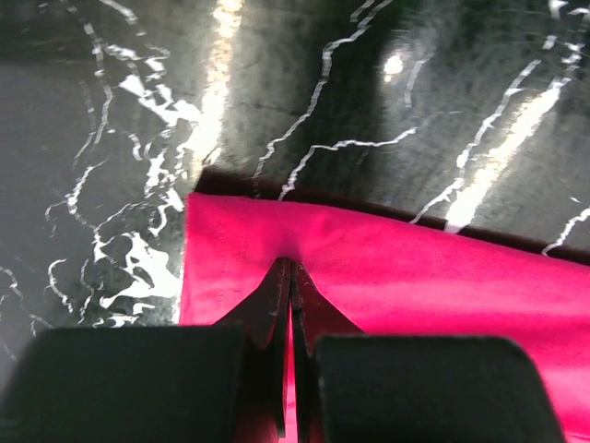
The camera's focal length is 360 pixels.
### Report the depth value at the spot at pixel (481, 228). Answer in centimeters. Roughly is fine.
13 centimeters

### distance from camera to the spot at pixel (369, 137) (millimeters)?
116 millimeters

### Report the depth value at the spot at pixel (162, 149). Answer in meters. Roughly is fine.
0.12 meters

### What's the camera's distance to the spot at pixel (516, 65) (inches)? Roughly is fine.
4 inches

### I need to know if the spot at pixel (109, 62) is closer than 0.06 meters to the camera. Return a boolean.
False

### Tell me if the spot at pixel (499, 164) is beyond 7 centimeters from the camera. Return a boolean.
True

